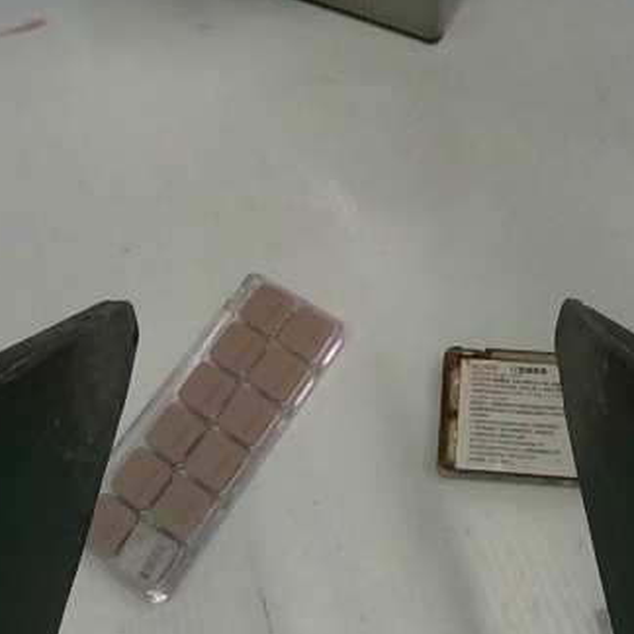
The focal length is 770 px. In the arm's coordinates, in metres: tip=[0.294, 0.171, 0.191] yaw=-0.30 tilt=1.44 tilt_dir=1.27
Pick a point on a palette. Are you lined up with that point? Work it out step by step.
Palette: at (194, 447)
Going straight down, the gripper lands at: (374, 516)
Gap right in the picture ~ -0.072 m
Gap up in the picture ~ 0.026 m
Picture right, in the arm's axes = (cos(yaw), sin(yaw)) = (cos(-0.30), sin(-0.30)) = (0.955, -0.296)
Picture up, in the arm's axes = (-sin(yaw), cos(yaw)) = (0.296, 0.955)
Move = gap right * picture right + gap up * picture up = -0.072 * (0.955, -0.296) + 0.026 * (0.296, 0.955) = (-0.061, 0.046) m
Goal = tip + move = (0.294, 0.171) + (-0.061, 0.046) = (0.233, 0.217) m
Distance to move = sqrt((-0.061)**2 + 0.046**2) = 0.076 m
Lined up (within 0.02 m)? 0.076 >= 0.02, so no
